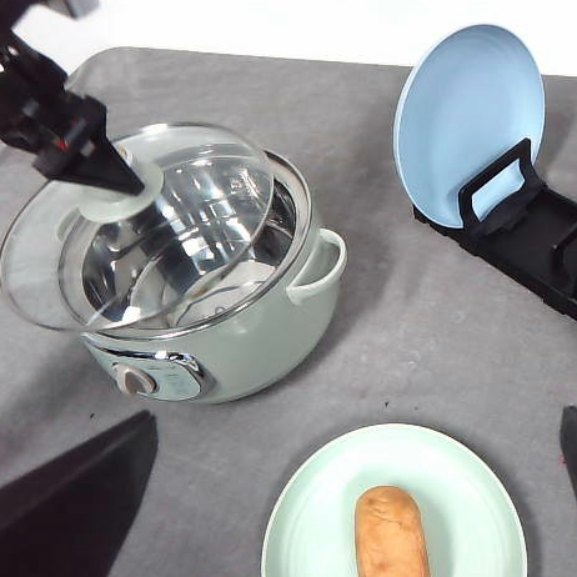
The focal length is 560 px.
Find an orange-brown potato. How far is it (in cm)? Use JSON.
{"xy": [389, 531], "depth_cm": 40.7}
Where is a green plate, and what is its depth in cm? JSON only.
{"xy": [471, 525], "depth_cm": 44.3}
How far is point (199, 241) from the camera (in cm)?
61.0
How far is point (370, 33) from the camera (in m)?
0.837
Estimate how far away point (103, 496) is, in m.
0.089
